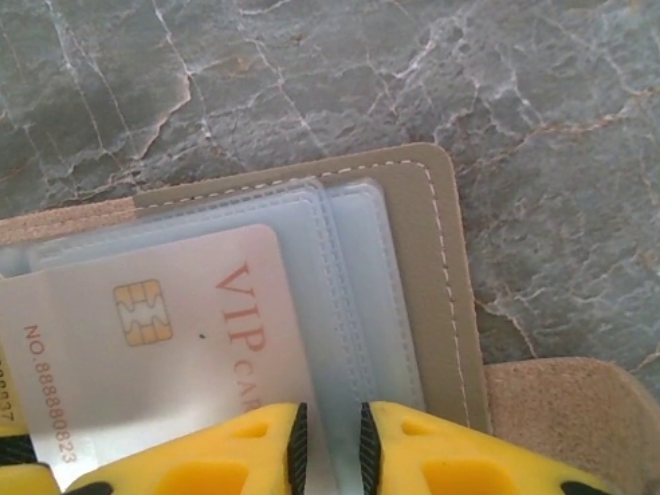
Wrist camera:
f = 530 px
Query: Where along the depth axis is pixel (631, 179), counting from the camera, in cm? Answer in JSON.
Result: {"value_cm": 8.4}
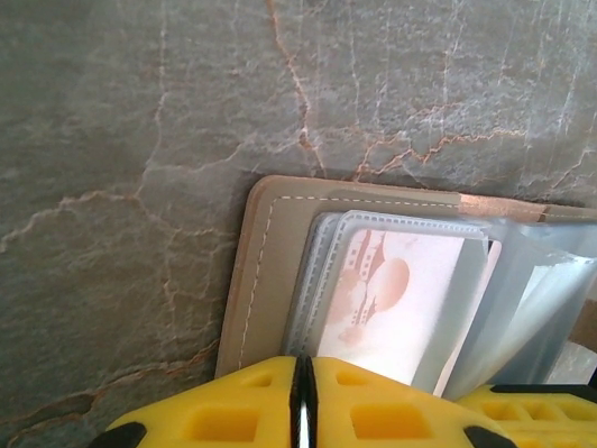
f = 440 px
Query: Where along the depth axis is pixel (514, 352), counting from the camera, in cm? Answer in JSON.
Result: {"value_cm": 15.0}
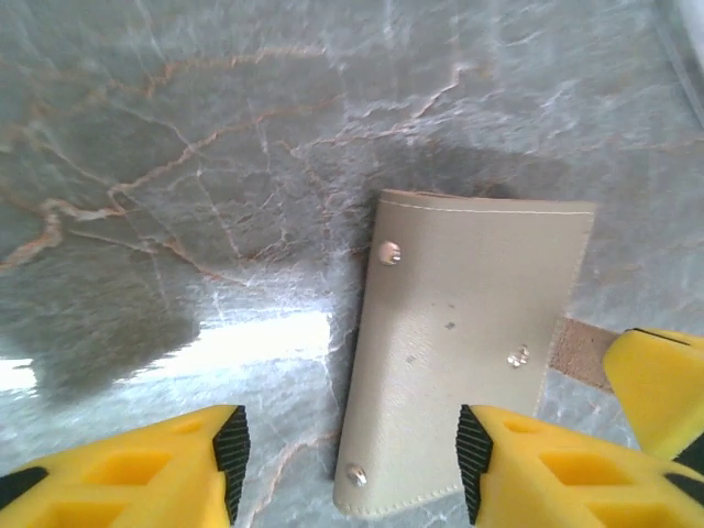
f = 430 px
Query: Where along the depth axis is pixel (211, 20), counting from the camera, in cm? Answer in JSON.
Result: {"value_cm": 8.9}
